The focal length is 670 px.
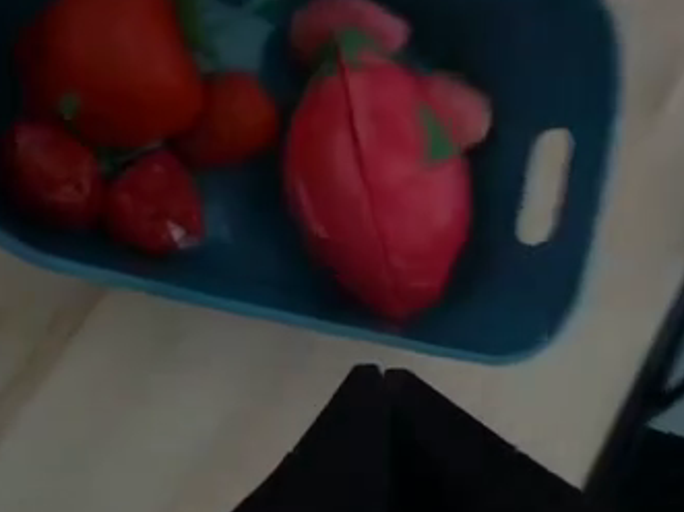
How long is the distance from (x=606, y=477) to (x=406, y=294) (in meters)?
0.157

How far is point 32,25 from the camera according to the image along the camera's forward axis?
151mm

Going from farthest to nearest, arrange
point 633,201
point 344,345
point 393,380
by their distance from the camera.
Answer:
point 633,201 > point 344,345 > point 393,380

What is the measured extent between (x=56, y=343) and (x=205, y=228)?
49 mm

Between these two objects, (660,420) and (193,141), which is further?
(660,420)

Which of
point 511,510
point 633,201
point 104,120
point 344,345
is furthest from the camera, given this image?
point 633,201

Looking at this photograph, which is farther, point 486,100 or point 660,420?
point 660,420

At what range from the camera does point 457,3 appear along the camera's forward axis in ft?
0.638

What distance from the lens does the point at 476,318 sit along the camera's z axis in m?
0.186

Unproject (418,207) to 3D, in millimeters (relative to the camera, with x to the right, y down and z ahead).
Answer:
(19, -12, 166)

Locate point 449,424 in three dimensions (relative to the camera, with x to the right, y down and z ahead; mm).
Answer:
(13, 21, 82)

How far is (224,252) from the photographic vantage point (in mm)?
184

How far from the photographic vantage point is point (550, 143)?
254mm

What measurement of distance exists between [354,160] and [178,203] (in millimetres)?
44

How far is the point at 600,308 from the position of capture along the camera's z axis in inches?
10.60

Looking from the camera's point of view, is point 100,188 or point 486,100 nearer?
point 100,188

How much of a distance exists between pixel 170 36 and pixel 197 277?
6.0cm

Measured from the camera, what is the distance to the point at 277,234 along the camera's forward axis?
0.192 meters

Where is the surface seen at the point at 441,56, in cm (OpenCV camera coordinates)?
(3.0, -6.2, 21.1)

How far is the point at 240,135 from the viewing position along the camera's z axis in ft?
0.568

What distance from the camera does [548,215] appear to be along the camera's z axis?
0.254 m

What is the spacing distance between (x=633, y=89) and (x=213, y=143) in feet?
0.614

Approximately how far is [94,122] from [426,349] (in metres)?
0.092
